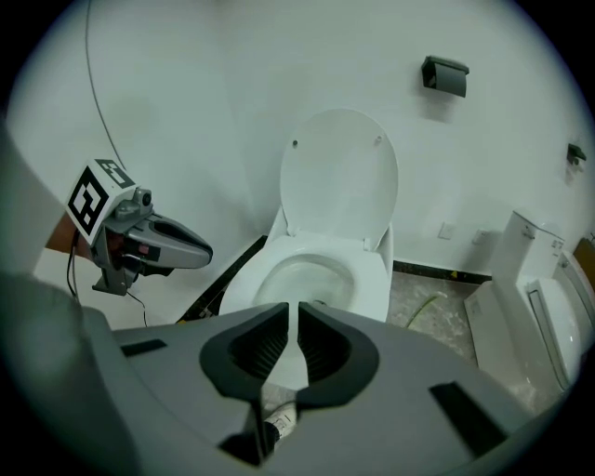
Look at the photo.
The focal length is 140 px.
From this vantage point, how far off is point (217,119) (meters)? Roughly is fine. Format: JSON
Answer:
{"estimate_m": 0.63}
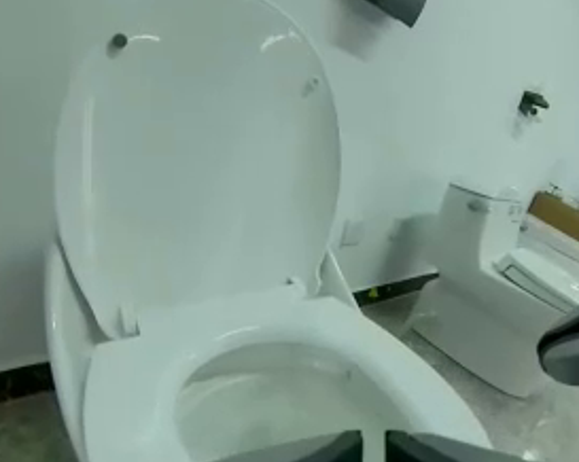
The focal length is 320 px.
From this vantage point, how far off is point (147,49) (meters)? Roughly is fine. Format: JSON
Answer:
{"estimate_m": 0.34}
